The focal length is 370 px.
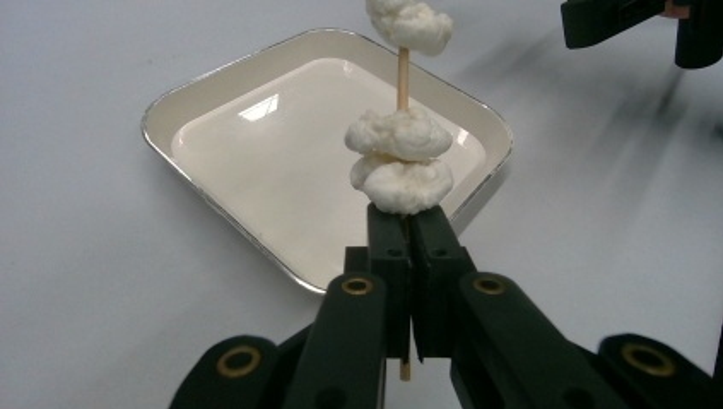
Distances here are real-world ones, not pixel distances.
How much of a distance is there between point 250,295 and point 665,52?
406mm

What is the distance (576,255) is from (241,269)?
0.157 metres

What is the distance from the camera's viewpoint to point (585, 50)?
1.034 ft

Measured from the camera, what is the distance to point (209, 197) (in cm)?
15.1

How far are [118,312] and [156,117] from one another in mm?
93

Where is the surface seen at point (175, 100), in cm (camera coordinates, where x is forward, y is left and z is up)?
(18.9, 9.5, 5.3)

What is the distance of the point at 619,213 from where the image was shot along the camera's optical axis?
0.659 ft

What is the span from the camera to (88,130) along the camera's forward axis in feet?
0.619

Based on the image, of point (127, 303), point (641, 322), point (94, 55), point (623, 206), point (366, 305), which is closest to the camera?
point (366, 305)

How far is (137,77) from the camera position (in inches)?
8.61

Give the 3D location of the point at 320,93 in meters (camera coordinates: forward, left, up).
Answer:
(0.229, 0.025, 0.069)

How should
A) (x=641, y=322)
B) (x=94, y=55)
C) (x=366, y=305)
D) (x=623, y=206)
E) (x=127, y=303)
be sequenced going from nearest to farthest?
(x=366, y=305), (x=127, y=303), (x=641, y=322), (x=623, y=206), (x=94, y=55)

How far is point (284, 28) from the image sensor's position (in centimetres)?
27.4

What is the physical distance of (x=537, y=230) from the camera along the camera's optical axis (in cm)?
18.6

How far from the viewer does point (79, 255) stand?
14.8 centimetres

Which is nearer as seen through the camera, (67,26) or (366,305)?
(366,305)

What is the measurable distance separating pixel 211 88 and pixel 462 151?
0.144m

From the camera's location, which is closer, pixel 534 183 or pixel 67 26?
pixel 534 183

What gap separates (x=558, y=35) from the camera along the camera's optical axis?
12.82 inches

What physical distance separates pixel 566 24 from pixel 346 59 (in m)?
0.134

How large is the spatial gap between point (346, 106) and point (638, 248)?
175 millimetres

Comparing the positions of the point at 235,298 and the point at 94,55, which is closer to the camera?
the point at 235,298

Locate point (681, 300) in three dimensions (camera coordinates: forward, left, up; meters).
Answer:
(0.171, -0.149, -0.045)
